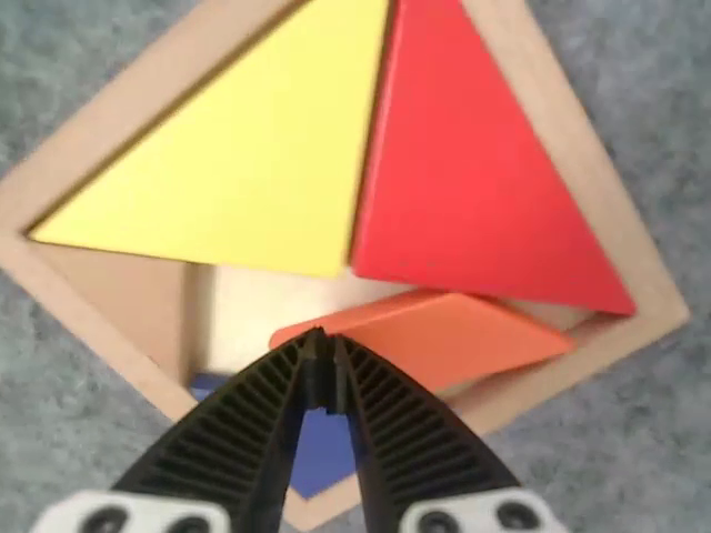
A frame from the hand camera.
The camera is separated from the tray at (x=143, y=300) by 0.117 m.
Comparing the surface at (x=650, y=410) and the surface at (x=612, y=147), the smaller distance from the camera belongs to the surface at (x=612, y=147).
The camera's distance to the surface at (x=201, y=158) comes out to 0.105 m.
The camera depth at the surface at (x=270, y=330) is 0.127 m.
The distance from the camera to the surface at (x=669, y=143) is 0.115 m.
